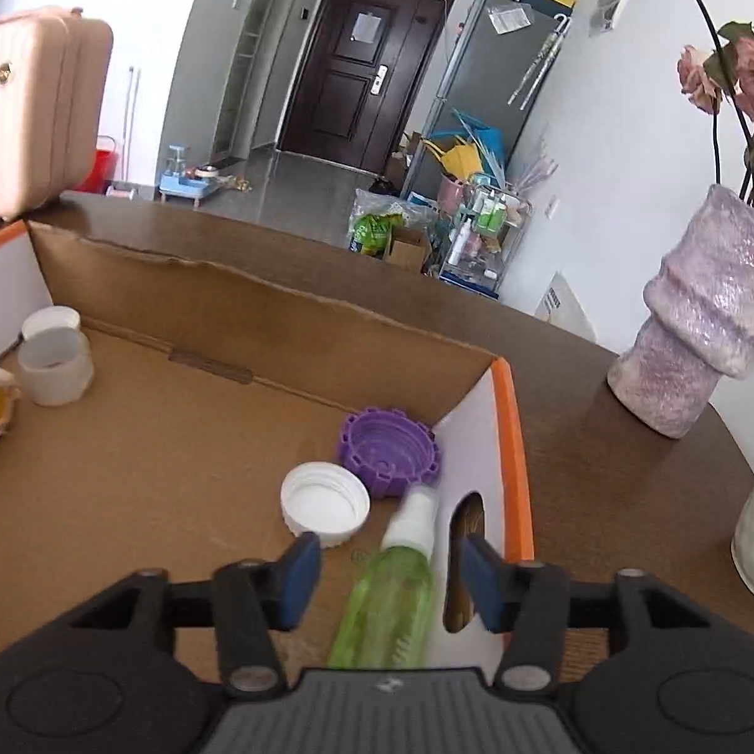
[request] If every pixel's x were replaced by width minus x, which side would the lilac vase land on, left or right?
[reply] left
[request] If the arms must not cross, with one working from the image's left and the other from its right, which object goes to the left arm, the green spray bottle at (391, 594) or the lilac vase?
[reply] the green spray bottle
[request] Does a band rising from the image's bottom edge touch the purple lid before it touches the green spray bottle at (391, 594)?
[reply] no
